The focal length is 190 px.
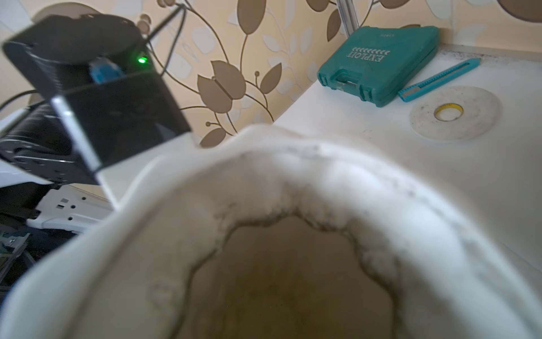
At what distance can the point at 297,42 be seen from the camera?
640 mm

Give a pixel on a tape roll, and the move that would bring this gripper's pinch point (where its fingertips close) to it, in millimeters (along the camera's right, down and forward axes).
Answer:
[454,112], offset (333, -144, 256)

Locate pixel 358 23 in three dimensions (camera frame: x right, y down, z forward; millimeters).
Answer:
(285, -456, 646)

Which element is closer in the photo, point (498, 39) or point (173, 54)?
point (498, 39)

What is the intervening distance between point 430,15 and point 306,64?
349 mm

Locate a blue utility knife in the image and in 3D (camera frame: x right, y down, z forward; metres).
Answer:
(440,79), at (0.344, -0.169, 0.392)

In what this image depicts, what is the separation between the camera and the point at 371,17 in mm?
584

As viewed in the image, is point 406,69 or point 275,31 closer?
point 406,69

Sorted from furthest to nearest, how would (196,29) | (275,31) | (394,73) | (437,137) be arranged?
1. (275,31)
2. (196,29)
3. (394,73)
4. (437,137)

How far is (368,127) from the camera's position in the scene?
438mm

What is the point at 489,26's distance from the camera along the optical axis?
0.371 metres

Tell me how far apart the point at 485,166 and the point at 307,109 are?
411 mm

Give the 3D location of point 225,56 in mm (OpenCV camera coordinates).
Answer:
(-147, -311, 571)

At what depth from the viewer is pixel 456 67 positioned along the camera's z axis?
0.382 m

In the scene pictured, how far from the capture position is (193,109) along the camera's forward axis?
0.608 m

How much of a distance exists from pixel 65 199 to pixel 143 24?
40.9 centimetres

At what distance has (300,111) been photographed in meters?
0.607

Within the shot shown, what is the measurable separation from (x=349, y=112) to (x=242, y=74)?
35.6cm

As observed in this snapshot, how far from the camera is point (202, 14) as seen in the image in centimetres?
50.2

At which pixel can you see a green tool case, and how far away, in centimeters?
(378, 64), 45.3 centimeters
